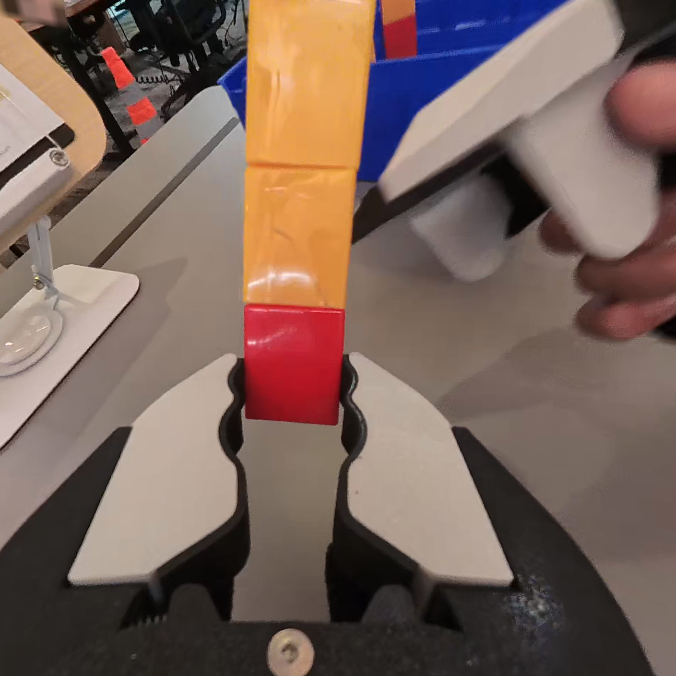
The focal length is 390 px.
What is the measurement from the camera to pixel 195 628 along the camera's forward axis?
4.5 cm

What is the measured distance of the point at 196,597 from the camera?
51mm

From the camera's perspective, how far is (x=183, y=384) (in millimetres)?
103

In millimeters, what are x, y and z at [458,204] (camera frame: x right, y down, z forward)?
(49, -54, 180)

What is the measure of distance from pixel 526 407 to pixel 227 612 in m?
0.198

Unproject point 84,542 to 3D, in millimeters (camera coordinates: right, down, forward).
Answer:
(-44, 35, 58)

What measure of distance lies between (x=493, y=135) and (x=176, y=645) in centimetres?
12.1

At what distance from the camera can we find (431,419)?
3.80 inches

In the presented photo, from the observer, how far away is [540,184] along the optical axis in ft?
0.363

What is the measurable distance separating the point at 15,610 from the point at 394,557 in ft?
0.192

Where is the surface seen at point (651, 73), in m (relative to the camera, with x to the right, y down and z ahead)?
(0.070, -0.058, 0.106)

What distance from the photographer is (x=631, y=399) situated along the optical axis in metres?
0.220

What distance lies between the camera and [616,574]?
169mm

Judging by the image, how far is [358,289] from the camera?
0.320 metres

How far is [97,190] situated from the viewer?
1.911ft
